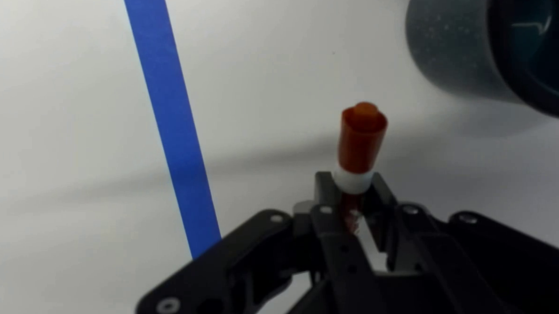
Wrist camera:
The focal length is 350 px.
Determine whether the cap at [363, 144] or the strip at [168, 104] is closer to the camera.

The cap

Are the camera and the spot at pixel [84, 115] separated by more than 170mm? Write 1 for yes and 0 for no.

1

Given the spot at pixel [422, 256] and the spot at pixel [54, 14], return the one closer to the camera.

The spot at pixel [422, 256]

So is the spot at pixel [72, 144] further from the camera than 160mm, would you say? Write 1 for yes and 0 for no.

1

